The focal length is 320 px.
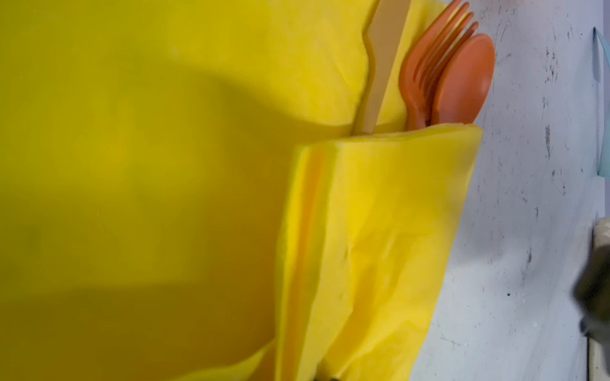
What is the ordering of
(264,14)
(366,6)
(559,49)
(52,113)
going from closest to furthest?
(52,113), (264,14), (366,6), (559,49)

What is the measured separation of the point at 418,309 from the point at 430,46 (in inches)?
3.65

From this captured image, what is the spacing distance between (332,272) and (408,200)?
0.123ft

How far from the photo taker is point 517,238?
0.220 m

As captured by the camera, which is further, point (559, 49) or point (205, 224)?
point (559, 49)

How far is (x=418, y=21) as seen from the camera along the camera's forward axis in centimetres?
13.0

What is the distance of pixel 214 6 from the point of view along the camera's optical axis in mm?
77

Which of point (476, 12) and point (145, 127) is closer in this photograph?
point (145, 127)

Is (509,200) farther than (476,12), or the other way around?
(509,200)

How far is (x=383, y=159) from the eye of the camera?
9.5 centimetres

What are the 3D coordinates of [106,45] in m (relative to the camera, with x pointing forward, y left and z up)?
(0.065, 0.037, 0.025)

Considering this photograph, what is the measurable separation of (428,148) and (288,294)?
6.4cm

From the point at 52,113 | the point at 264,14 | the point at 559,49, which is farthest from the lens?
the point at 559,49

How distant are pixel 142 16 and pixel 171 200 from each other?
0.034 m

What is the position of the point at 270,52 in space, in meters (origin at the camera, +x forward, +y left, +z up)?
(0.085, 0.008, 0.032)

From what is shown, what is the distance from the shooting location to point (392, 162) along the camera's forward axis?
0.320 ft

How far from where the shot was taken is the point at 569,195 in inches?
12.78

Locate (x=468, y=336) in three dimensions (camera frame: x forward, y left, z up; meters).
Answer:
(0.165, -0.089, -0.074)

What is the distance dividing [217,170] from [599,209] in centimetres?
60.8

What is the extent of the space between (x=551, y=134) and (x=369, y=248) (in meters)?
0.286

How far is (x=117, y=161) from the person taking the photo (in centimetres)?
6.5

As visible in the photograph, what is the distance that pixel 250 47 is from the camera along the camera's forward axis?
0.268 feet

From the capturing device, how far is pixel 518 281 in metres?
0.219
